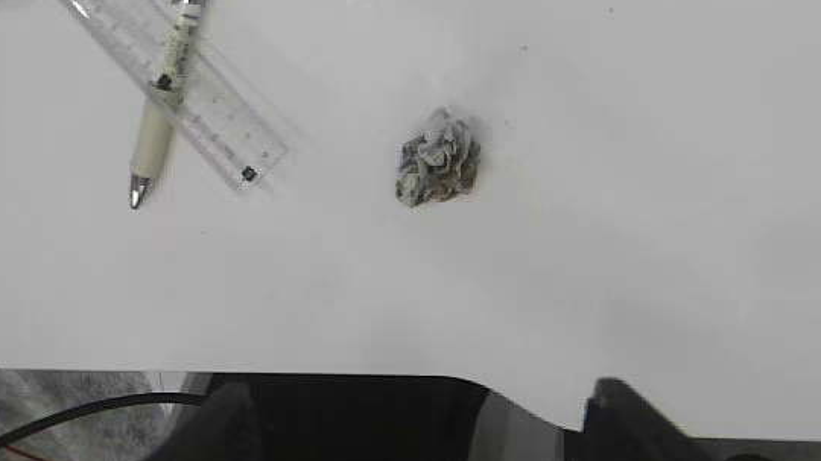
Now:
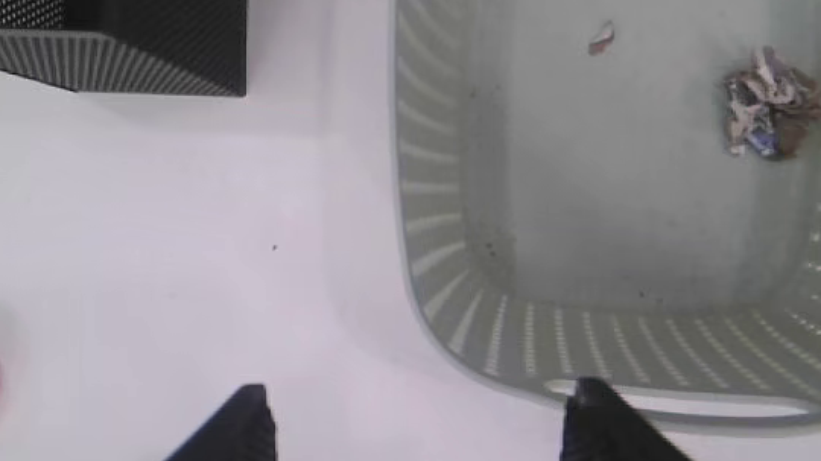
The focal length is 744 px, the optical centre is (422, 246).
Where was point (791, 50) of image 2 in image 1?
out of view
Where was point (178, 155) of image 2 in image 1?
out of view
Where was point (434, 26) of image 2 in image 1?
out of view
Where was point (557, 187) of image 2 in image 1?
out of view
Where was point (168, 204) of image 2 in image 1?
out of view
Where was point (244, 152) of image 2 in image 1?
out of view
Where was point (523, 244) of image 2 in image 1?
out of view
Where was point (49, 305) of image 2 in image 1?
out of view
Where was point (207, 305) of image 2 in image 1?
out of view
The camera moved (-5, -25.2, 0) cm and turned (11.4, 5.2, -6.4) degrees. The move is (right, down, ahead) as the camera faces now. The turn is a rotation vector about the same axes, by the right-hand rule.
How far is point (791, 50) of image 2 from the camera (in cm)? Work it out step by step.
Same point in image 1: out of view, so can't triangulate
Depth ≈ 27.1 cm
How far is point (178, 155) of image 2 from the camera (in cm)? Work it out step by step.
Same point in image 1: out of view, so can't triangulate
Depth ≈ 29.7 cm
